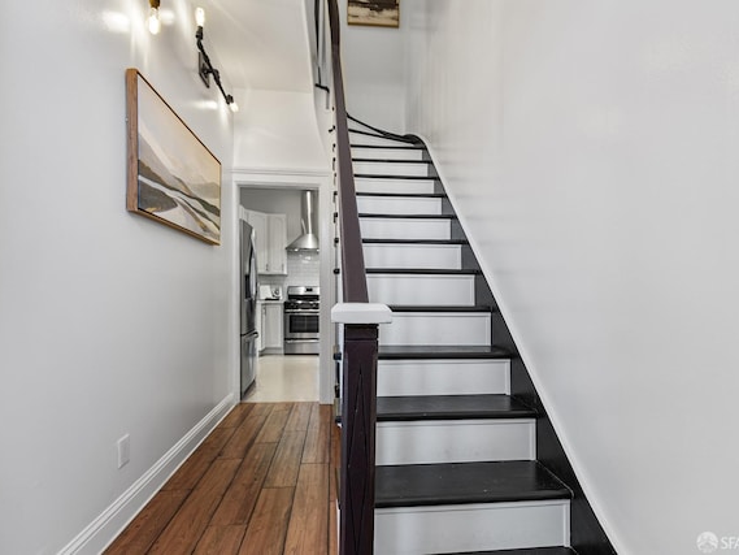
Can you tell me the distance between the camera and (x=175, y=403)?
7.52 ft

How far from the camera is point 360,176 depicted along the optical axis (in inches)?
116

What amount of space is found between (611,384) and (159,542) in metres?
1.75

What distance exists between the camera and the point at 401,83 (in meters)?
4.53

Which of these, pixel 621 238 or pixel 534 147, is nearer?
pixel 621 238

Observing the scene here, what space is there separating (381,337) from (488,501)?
0.85m

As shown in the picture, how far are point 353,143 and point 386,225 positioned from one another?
1.24m

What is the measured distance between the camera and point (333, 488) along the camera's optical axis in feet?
6.31

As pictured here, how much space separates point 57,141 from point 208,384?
1.94m

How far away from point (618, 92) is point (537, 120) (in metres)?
0.44

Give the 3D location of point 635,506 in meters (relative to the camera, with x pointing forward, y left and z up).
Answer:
(1.03, -0.67, -0.58)

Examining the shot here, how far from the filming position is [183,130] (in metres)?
2.33

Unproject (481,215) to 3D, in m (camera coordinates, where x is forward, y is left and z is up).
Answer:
(2.08, -0.57, 0.32)

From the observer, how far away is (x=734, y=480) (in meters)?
0.79

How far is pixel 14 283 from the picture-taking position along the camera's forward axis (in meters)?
1.17

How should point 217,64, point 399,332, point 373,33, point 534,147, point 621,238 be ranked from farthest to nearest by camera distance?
1. point 373,33
2. point 217,64
3. point 399,332
4. point 534,147
5. point 621,238

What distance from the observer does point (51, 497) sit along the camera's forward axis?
4.30 feet

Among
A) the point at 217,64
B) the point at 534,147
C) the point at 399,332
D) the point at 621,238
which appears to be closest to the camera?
the point at 621,238

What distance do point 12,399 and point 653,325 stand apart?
1.72 m

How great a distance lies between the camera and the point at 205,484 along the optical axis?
6.89ft

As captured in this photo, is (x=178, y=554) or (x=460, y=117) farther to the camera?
(x=460, y=117)

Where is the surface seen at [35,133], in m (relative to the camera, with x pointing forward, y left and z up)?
(1.25, 1.02, 0.44)

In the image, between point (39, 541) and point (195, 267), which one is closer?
point (39, 541)
